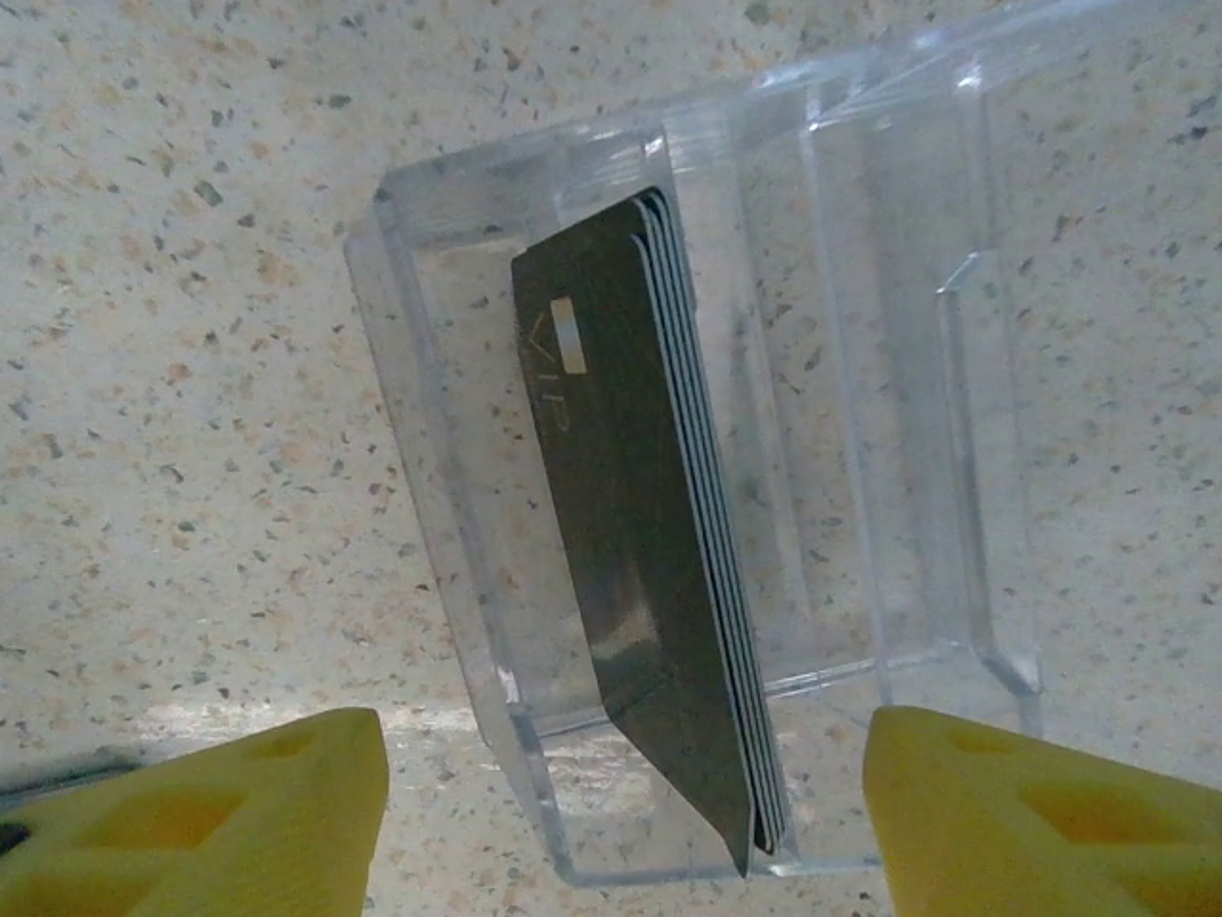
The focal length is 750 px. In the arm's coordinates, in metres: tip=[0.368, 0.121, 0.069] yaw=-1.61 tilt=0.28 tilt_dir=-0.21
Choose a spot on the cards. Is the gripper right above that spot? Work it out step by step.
Cards: at (640, 516)
Where the gripper would land: (616, 663)
Gap right in the picture ≈ 0.004 m
Gap up in the picture ≈ 0.025 m
Picture right, in the arm's axes = (cos(yaw), sin(yaw)) = (cos(-1.61), sin(-1.61)) = (-0.039, -0.999)
Picture up, in the arm's axes = (-sin(yaw), cos(yaw)) = (0.999, -0.039)
Move = gap right × picture right + gap up × picture up = 0.004 × (-0.039, -0.999) + 0.025 × (0.999, -0.039) = (0.025, -0.005) m
Goal = tip + move = (0.368, 0.121) + (0.025, -0.005) = (0.393, 0.116) m
Distance to move = √(0.025² + (-0.005)²) = 0.025 m
Lined up (within 0.02 m)? 0.025 ≥ 0.02, so no
